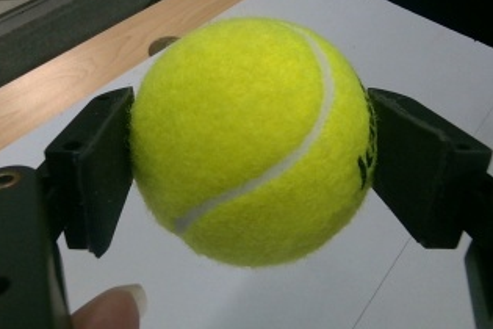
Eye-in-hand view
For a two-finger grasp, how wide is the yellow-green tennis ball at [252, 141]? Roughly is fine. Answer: Something like 7 cm.
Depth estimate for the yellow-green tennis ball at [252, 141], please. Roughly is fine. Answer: It's roughly 8 cm from the lens.
